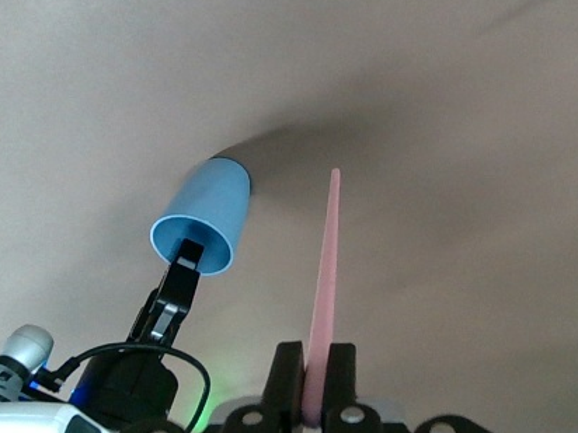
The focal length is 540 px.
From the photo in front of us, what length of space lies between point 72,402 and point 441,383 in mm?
544

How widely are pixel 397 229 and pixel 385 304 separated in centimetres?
13.5

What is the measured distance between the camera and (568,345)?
67.2 cm

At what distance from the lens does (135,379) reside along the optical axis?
41.8cm

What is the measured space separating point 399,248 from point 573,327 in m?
0.249

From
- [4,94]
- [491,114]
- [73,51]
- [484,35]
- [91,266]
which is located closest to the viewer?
[484,35]

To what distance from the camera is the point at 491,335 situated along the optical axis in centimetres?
68.9

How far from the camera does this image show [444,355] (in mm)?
740

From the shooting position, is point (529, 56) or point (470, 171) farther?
point (470, 171)

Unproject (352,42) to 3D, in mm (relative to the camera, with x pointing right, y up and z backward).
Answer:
(55, 150, -456)

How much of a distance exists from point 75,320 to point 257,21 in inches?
22.44

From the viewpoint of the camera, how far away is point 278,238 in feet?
2.124

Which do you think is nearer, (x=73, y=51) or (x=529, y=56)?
(x=529, y=56)

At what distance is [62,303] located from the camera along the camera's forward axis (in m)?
0.818

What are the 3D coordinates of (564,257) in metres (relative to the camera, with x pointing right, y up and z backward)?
(0.303, -0.046, -0.571)

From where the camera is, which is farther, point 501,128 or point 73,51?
point 73,51

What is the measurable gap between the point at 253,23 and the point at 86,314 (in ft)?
1.772

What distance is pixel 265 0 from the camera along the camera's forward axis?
17.61 inches

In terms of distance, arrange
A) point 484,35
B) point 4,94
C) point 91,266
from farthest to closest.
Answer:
point 91,266 → point 4,94 → point 484,35

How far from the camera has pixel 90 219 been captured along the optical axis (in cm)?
67.8

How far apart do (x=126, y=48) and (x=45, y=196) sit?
0.243 meters

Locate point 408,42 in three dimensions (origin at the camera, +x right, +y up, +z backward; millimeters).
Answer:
(102, 148, -444)

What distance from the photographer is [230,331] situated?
2.630 ft
